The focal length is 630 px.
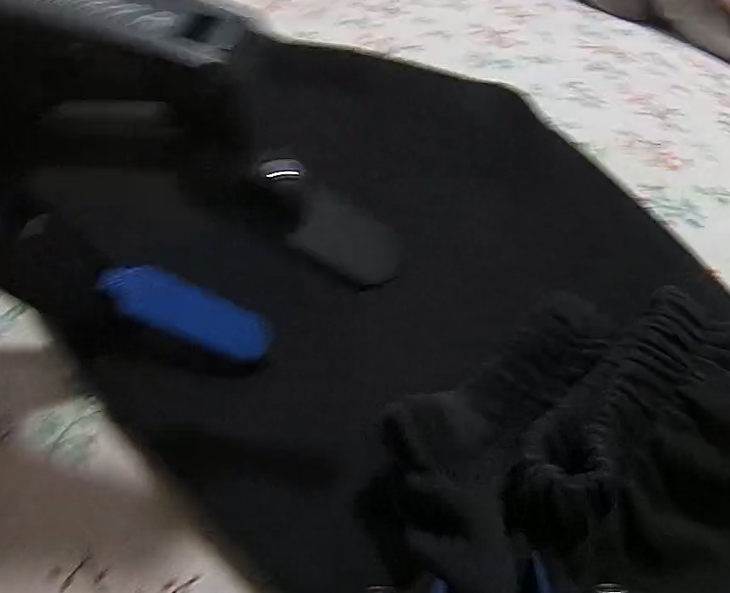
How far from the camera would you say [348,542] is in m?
0.145

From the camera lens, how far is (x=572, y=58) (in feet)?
1.603

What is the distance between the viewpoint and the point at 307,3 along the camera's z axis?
526mm

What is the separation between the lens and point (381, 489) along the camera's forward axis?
0.156 metres

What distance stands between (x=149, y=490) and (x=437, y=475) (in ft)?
0.300

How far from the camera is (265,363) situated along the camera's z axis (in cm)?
18.7

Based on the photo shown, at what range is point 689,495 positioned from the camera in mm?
142

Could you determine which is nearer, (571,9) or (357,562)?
(357,562)

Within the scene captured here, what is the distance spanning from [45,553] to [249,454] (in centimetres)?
7.4

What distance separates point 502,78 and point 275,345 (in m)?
0.317

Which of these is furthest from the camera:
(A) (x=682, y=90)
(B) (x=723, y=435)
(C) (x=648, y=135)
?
(A) (x=682, y=90)

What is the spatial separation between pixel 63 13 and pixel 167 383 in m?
0.129

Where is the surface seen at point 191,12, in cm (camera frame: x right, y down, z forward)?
(-3.5, -5.5, 10.8)

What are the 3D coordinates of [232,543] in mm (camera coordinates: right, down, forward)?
(-37, 63, 154)

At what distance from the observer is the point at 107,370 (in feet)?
0.682

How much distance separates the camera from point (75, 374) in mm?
212

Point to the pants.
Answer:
[455,225]

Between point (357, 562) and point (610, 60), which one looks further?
point (610, 60)
